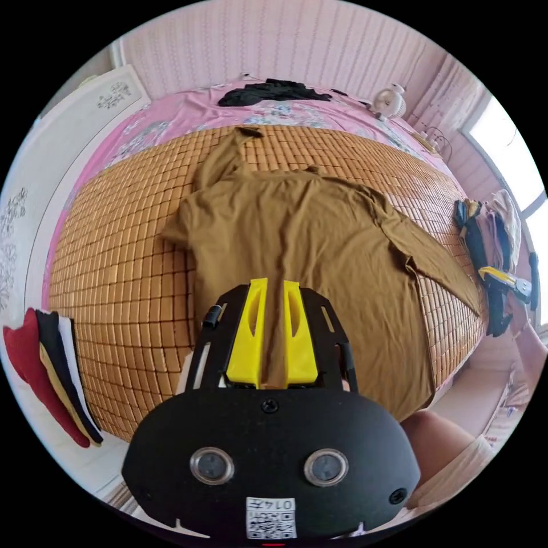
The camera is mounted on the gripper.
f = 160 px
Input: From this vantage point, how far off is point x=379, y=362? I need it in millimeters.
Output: Point x=379, y=362 sits about 254 mm away.
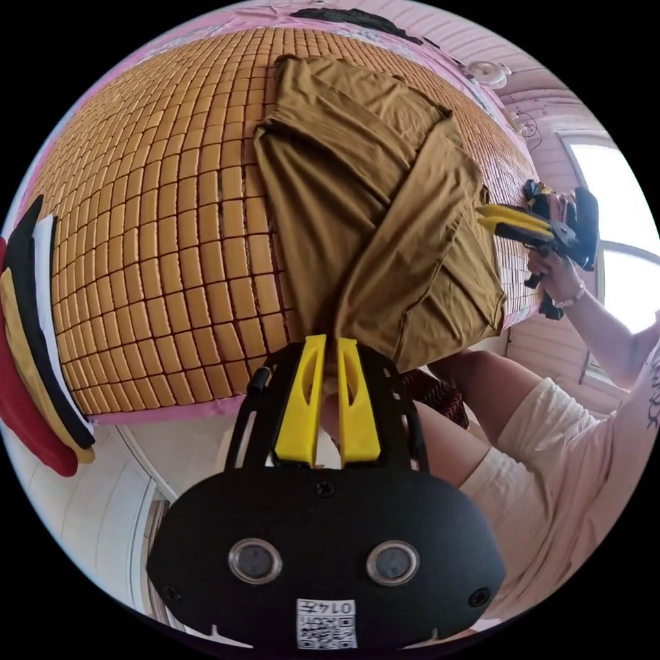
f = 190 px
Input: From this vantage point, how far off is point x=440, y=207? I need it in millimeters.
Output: Point x=440, y=207 sits about 270 mm away.
